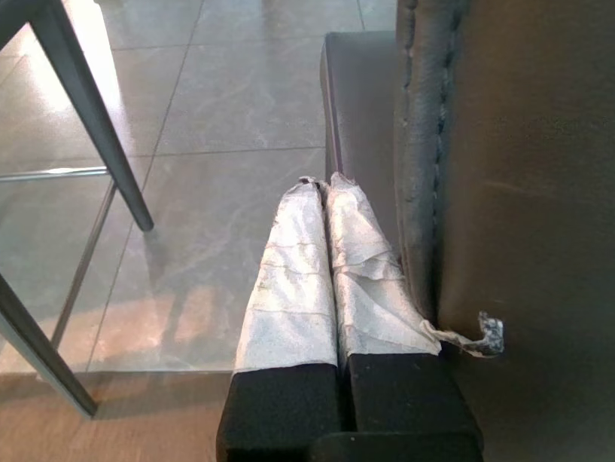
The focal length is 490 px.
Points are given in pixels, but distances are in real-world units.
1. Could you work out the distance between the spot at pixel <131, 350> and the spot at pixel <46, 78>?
The segment joining the spot at pixel <131, 350> and the spot at pixel <46, 78> has a length of 0.930 metres.
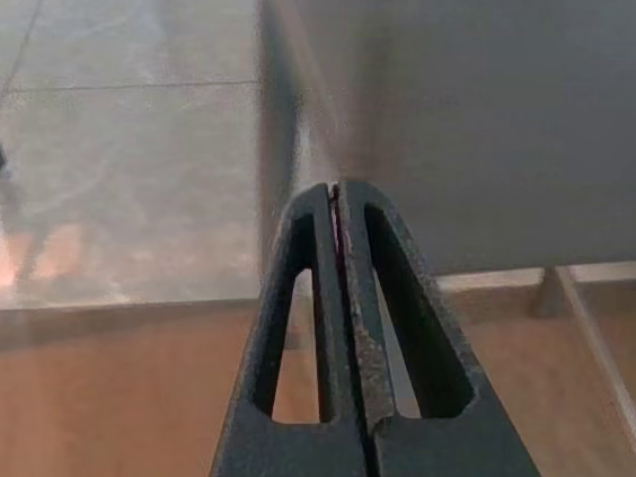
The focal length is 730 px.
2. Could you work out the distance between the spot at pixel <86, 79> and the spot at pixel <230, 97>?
The segment joining the spot at pixel <86, 79> and the spot at pixel <230, 97> has a length of 0.310 metres.
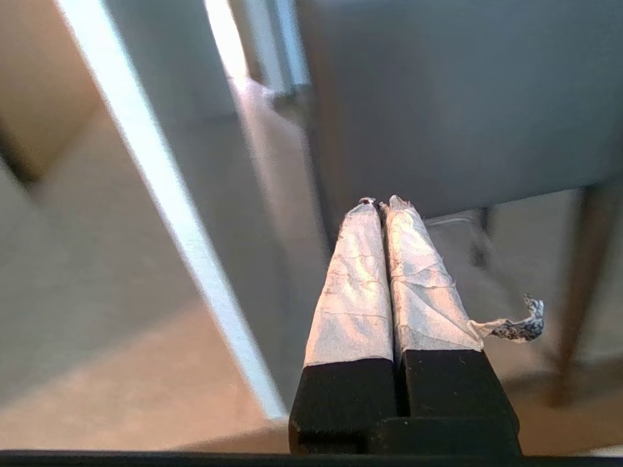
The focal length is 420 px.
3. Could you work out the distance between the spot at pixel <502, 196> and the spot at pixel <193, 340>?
The segment joining the spot at pixel <502, 196> and the spot at pixel <193, 340> has a length of 0.888 metres.
